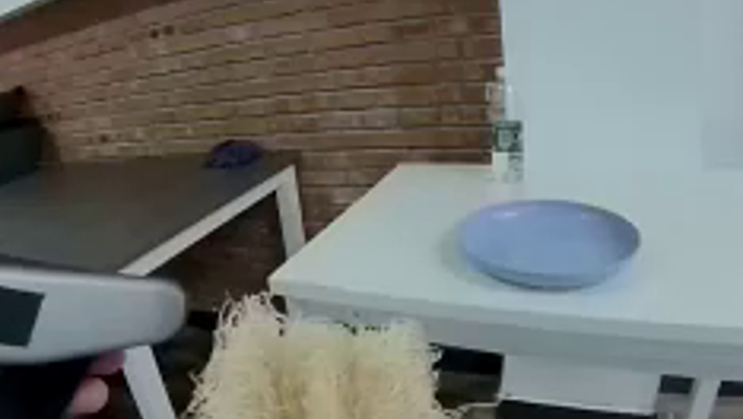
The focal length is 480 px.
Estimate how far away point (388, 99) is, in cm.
130.9
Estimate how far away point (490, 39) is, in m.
1.143
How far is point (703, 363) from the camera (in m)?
0.437
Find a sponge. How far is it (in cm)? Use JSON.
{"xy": [322, 382], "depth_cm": 11.4}
